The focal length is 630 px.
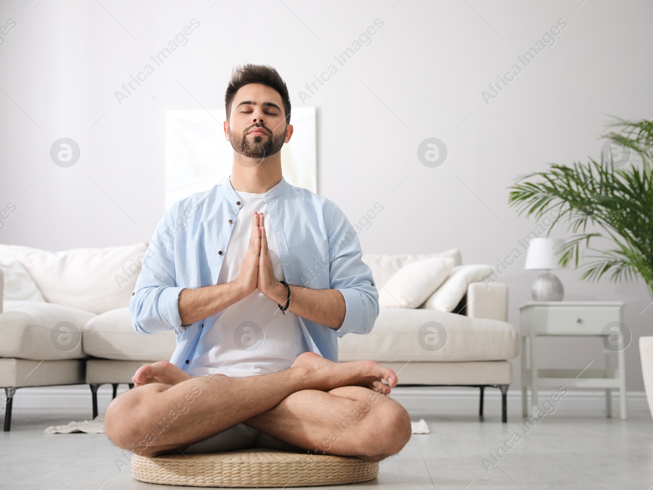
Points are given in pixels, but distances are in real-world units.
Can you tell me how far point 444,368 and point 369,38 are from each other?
236 cm

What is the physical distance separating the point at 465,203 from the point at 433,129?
21.3 inches

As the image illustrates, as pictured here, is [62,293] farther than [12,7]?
No

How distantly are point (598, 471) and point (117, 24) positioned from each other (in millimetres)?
4070

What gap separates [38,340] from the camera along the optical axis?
9.04 ft

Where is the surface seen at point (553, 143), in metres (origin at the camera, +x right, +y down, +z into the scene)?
(1.49, -0.66, 4.13)

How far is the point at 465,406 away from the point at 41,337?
8.09 ft

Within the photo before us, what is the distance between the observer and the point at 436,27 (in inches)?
168

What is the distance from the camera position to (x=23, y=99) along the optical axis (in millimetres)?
4381

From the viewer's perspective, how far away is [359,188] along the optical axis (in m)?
4.21

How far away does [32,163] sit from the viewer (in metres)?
4.34

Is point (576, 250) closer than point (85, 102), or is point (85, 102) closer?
point (576, 250)

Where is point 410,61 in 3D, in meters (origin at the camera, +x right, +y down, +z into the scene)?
(0.57, -1.24, 4.26)

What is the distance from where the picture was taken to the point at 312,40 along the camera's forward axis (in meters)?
4.30

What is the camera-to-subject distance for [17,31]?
442 centimetres

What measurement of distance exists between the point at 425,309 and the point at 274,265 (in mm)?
1801

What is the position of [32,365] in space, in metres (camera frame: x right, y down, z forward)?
(-1.27, 0.52, 2.76)

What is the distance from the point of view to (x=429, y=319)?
307cm

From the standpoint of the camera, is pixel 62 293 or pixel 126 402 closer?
pixel 126 402

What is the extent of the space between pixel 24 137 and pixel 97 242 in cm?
89

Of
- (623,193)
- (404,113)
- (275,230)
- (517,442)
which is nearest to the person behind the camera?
(275,230)

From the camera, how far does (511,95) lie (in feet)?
13.7

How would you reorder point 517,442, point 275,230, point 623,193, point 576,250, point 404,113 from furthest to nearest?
1. point 404,113
2. point 576,250
3. point 623,193
4. point 517,442
5. point 275,230
